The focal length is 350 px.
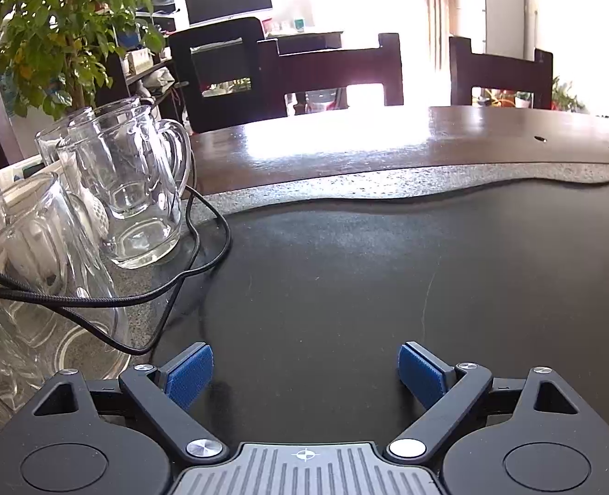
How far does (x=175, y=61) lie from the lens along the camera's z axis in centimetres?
137.4

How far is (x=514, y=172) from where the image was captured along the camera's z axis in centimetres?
29.1

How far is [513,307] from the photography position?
0.554 ft

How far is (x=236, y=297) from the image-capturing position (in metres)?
0.200

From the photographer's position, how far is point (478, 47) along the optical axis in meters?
2.649

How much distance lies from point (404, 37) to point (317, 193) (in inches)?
141.18

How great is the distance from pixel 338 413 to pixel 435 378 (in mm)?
52

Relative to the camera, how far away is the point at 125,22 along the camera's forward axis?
0.872 meters

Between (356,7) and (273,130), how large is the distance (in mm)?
3272

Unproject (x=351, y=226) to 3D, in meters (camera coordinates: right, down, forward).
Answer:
(0.034, -0.015, 0.245)

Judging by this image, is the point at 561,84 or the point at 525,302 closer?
the point at 525,302

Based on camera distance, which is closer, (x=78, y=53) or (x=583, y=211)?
(x=583, y=211)

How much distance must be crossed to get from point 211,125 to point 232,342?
162.9 cm

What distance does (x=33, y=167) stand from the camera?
0.379 metres

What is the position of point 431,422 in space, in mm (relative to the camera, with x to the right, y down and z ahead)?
(29, 39, 66)

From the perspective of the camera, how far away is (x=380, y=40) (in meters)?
0.806

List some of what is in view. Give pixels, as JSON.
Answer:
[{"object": "black cable", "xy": [76, 301]}]

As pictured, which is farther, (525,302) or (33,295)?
(525,302)
